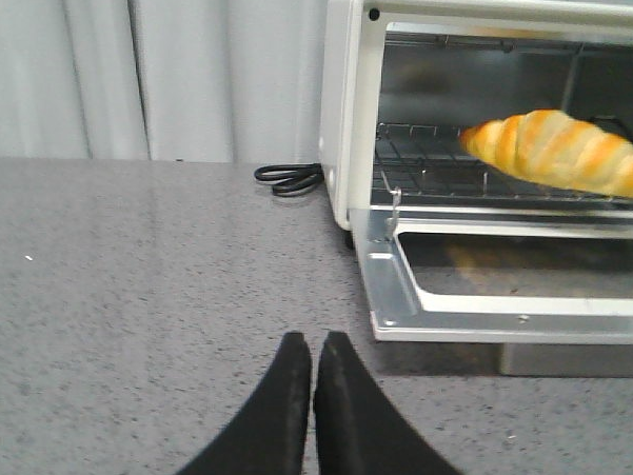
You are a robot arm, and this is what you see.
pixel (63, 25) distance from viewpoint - 58.2 centimetres
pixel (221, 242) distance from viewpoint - 44.5 centimetres
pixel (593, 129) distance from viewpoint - 38.2 centimetres
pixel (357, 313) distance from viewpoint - 35.3 centimetres
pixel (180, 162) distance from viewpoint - 65.0 centimetres
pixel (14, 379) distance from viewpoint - 28.1 centimetres
